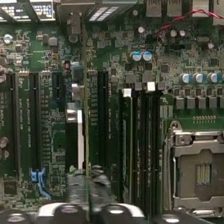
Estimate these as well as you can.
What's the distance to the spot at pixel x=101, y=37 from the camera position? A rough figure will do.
approximately 29cm

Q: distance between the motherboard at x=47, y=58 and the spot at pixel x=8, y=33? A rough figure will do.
approximately 4cm

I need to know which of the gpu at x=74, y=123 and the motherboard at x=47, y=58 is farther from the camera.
the motherboard

